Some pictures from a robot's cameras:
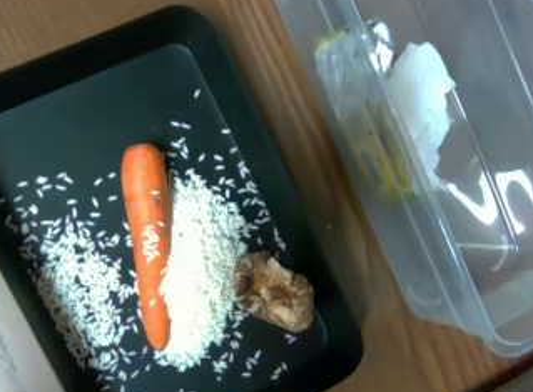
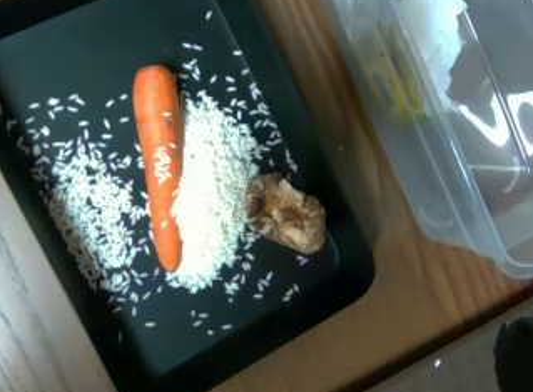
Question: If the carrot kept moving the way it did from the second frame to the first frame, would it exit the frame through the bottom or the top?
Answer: the bottom

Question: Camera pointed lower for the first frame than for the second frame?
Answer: no

